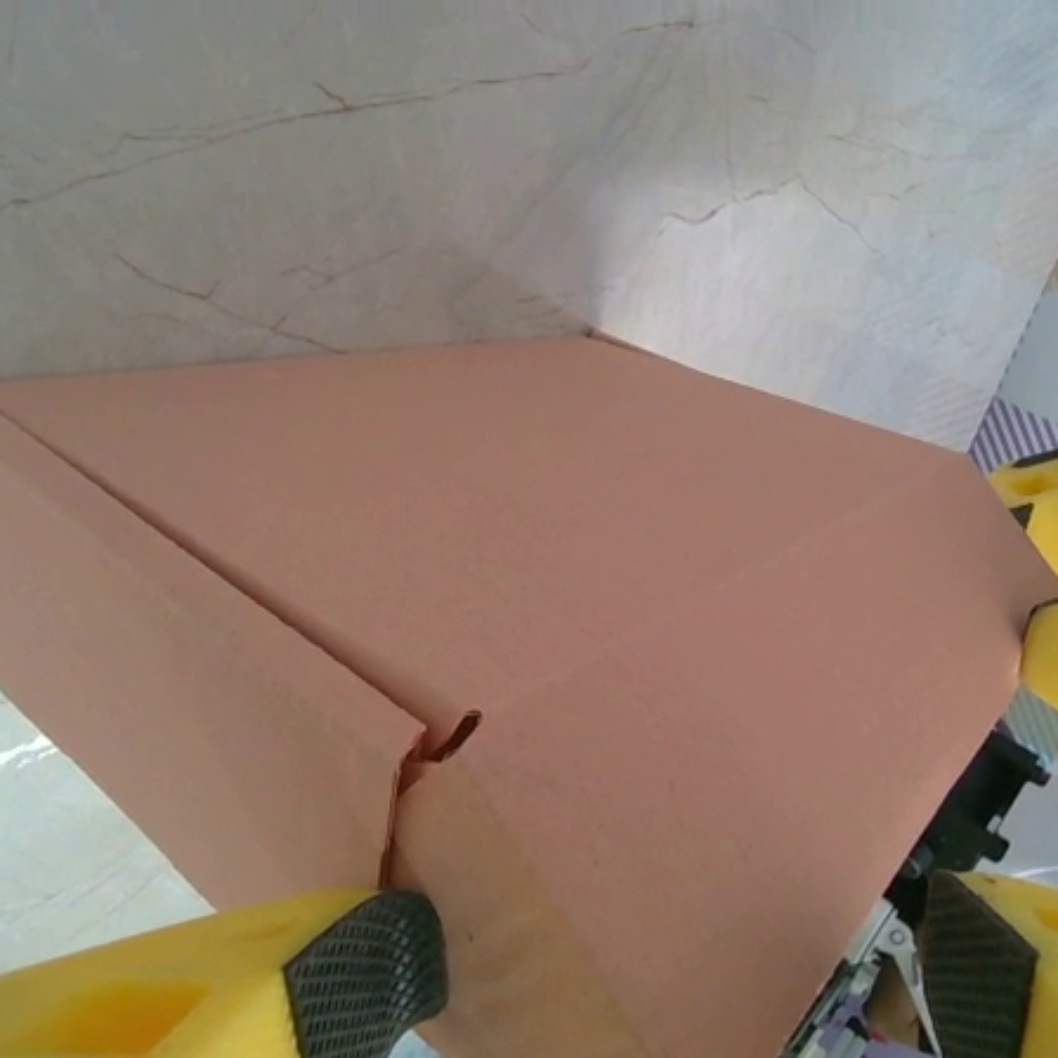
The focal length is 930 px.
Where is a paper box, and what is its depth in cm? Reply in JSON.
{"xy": [586, 638], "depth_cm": 10.6}
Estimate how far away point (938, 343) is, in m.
0.496
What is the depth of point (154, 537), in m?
0.108
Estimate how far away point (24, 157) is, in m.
0.122
